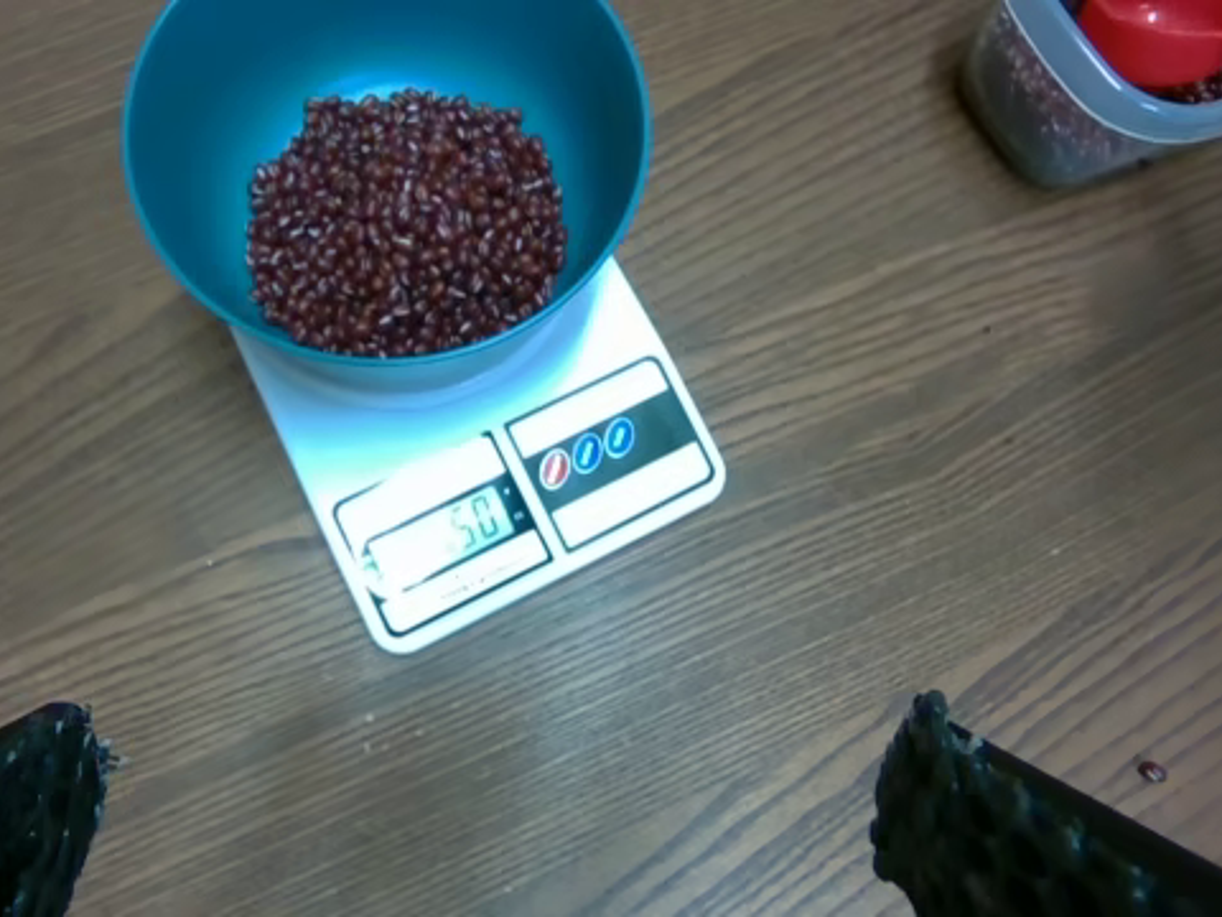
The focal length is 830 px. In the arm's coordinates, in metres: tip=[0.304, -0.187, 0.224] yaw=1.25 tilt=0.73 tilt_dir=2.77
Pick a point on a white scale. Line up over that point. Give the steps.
White scale: at (528, 510)
Where the gripper would land: (473, 709)
Error right in the image ≈ 0.020 m
Error up in the image ≈ 0.074 m
Image right, in the arm's axes = (cos(yaw), sin(yaw)) = (cos(1.25), sin(1.25)) = (0.315, 0.949)
Image up, in the arm's axes = (-sin(yaw), cos(yaw)) = (-0.949, 0.315)
Move = error right × image right + error up × image up = 0.020 × (0.315, 0.949) + 0.074 × (-0.949, 0.315) = (-0.064, 0.042) m
Goal = tip + move = (0.304, -0.187) + (-0.064, 0.042) = (0.240, -0.145) m
Distance to move = √((-0.064)² + 0.042²) = 0.077 m
Lined up before moving (within 0.02 m)? 0.077 ≥ 0.02, so no
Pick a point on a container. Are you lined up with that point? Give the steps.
Container: at (1034, 115)
Where the gripper would land: (473, 709)
Error right in the image ≈ 0.230 m
Error up in the image ≈ 0.239 m
Image right, in the arm's axes = (cos(yaw), sin(yaw)) = (cos(1.25), sin(1.25)) = (0.315, 0.949)
Image up, in the arm's axes = (-sin(yaw), cos(yaw)) = (-0.949, 0.315)
Move = error right × image right + error up × image up = 0.230 × (0.315, 0.949) + 0.239 × (-0.949, 0.315) = (-0.154, 0.294) m
Goal = tip + move = (0.304, -0.187) + (-0.154, 0.294) = (0.150, 0.107) m
Distance to move = √((-0.154)² + 0.294²) = 0.332 m
Lined up (within 0.02 m)? 0.332 ≥ 0.02, so no
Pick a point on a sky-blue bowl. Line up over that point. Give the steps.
Sky-blue bowl: at (197, 154)
Where the gripper would land: (473, 709)
Error right in the image ≈ -0.102 m
Error up in the image ≈ 0.189 m
Image right, in the arm's axes = (cos(yaw), sin(yaw)) = (cos(1.25), sin(1.25)) = (0.315, 0.949)
Image up, in the arm's axes = (-sin(yaw), cos(yaw)) = (-0.949, 0.315)
Move = error right × image right + error up × image up = -0.102 × (0.315, 0.949) + 0.189 × (-0.949, 0.315) = (-0.211, -0.037) m
Goal = tip + move = (0.304, -0.187) + (-0.211, -0.037) = (0.093, -0.224) m
Distance to move = √((-0.211)² + (-0.037)²) = 0.214 m
Lined up before moving (within 0.02 m)? 0.214 ≥ 0.02, so no
